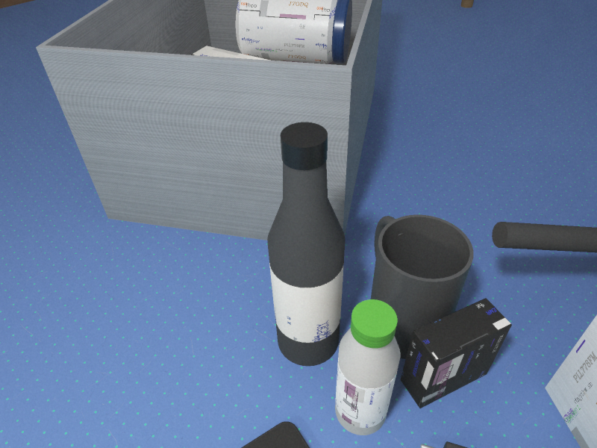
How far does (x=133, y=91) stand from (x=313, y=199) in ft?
0.804

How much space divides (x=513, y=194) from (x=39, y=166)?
0.665m

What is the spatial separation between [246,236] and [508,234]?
11.55 inches

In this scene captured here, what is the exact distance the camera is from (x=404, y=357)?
0.425 metres

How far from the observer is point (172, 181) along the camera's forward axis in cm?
51.4

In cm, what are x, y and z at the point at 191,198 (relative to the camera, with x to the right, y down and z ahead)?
(-12.3, -3.0, 52.5)

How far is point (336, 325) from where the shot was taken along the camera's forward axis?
40.3 centimetres

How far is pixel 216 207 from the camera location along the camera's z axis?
1.727 feet

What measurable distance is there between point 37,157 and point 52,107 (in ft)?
0.515

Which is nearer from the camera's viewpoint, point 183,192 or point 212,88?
point 212,88

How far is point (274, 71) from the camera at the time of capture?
1.301 feet

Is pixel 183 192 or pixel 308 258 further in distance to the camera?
pixel 183 192

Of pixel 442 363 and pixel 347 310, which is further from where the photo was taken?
pixel 347 310

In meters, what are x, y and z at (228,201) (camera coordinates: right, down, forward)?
(-0.079, -0.025, 0.516)

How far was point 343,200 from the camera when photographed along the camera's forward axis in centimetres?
47.9

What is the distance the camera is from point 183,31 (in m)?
0.705

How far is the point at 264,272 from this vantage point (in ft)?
1.673
